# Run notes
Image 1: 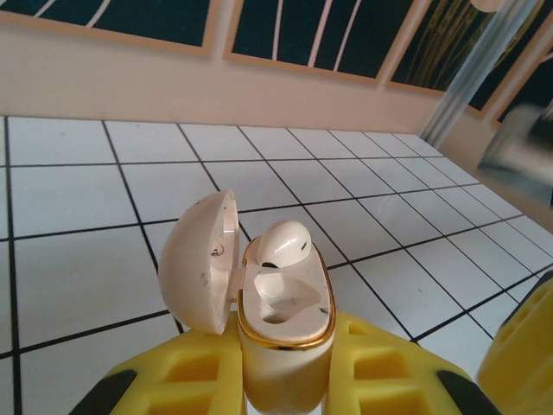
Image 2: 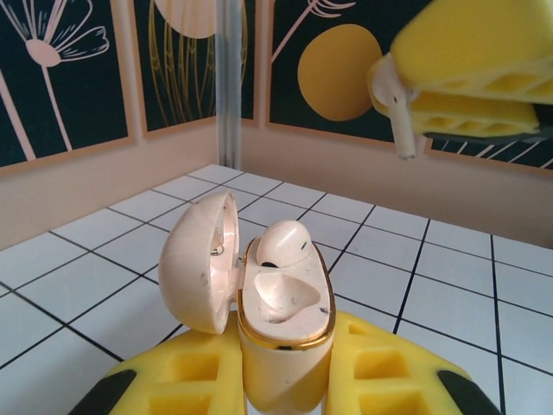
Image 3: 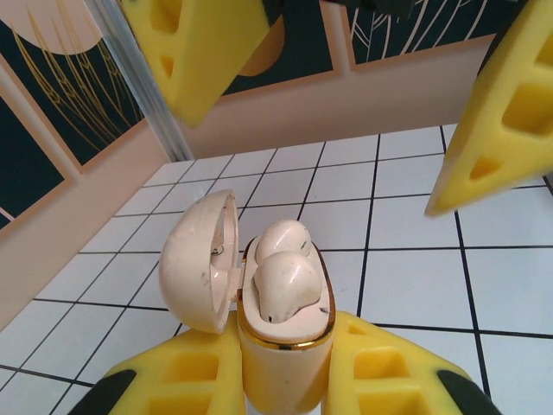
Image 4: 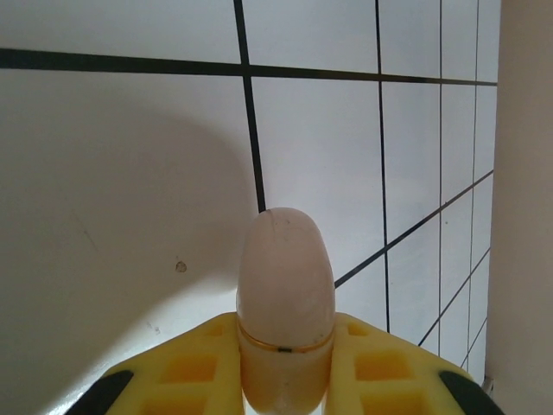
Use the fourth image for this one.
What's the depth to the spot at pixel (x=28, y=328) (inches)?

~3.1 inches

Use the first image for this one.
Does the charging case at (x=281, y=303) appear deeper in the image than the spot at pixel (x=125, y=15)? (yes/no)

no

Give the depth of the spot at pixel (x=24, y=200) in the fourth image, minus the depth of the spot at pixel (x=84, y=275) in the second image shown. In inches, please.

-13.7 inches

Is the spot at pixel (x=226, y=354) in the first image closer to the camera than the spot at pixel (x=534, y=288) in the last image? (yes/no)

yes

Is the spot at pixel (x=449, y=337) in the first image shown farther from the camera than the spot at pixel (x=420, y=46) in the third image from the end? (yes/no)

yes

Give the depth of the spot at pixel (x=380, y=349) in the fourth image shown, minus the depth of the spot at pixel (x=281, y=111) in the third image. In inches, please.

-25.3 inches

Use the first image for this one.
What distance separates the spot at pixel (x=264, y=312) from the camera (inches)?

~3.0 inches

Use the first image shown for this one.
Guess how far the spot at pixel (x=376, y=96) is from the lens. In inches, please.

~26.7 inches

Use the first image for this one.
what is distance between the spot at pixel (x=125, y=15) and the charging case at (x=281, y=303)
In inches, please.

~16.5 inches

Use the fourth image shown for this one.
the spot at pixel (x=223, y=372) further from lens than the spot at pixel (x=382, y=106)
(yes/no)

no

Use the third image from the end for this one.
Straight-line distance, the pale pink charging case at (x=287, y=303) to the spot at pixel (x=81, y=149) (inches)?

~21.8 inches

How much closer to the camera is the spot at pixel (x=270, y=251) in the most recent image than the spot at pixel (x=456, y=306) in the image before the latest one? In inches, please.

9.2 inches

